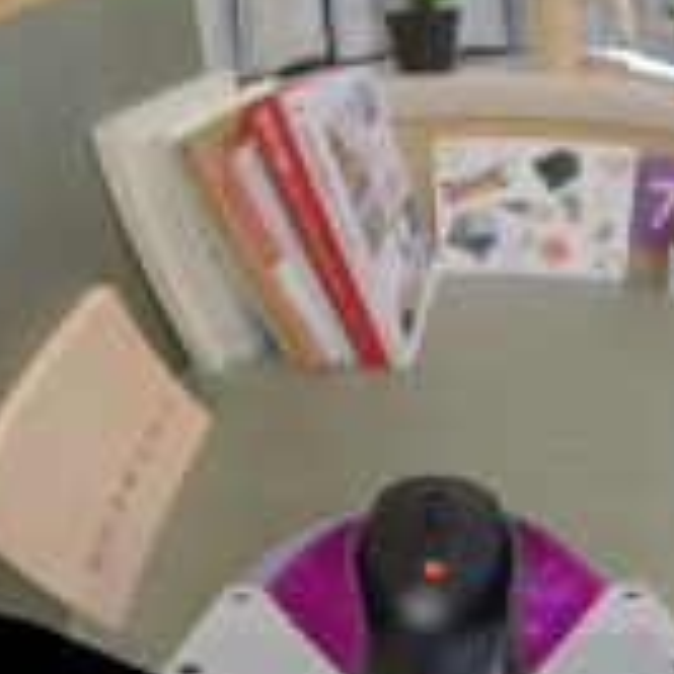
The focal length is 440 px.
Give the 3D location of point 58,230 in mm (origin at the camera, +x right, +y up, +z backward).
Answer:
(-220, 80, -280)

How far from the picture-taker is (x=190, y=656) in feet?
0.234

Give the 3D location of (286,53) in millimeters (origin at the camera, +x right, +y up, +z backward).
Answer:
(-103, 445, -596)

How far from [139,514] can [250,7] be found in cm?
79.0

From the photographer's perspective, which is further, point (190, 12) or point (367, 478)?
point (190, 12)

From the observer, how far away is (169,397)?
0.356 meters

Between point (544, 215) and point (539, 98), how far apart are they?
4.93 inches

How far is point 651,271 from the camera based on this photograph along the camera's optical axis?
0.415m

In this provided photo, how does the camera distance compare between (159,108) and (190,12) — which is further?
(190,12)

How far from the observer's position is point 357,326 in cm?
36.9

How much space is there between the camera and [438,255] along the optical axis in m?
0.482

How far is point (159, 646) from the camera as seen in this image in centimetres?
23.3

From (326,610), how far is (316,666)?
0.022 meters

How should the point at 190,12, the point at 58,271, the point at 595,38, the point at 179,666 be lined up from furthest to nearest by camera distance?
the point at 595,38 > the point at 190,12 > the point at 58,271 > the point at 179,666

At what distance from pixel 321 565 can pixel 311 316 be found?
275 millimetres

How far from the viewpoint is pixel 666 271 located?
0.400 m

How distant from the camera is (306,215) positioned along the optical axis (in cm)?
31.4

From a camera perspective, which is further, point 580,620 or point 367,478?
point 367,478

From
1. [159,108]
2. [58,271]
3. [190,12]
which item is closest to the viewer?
[58,271]

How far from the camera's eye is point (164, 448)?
13.43 inches

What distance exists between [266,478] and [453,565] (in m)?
0.248

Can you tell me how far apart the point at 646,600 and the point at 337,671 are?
72 mm

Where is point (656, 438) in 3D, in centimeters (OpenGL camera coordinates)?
(23.8, -7.8, -26.6)
